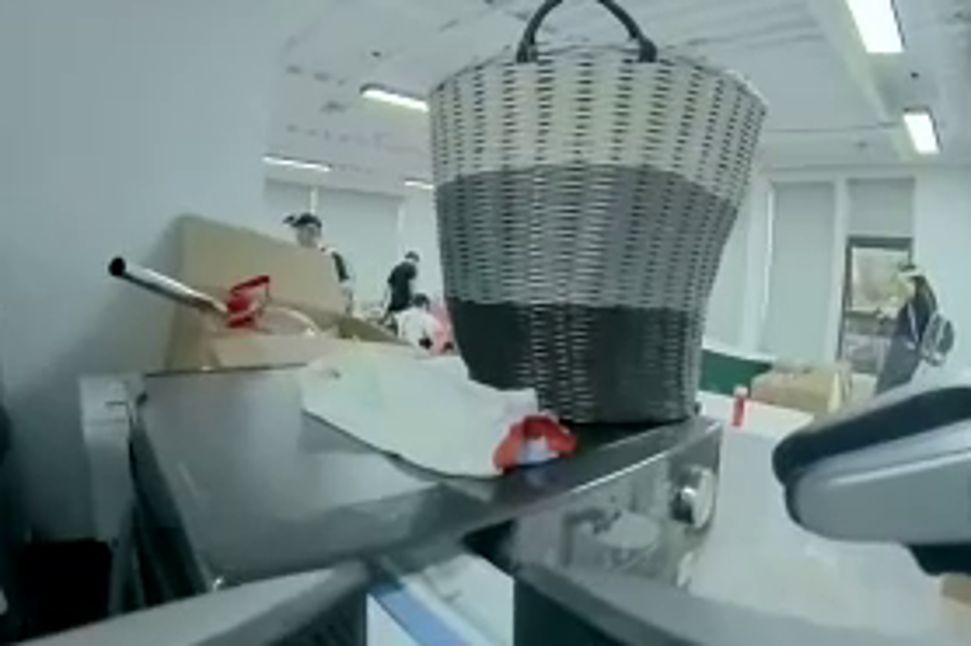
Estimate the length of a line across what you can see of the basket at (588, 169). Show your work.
True size ≈ 36.5 cm
Opposite edges: (436, 173), (725, 241)
Apparent size = √((725 − 436)² + (241 − 173)²) = 297 px
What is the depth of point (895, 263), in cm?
414.2
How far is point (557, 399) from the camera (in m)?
0.578
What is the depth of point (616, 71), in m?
0.502
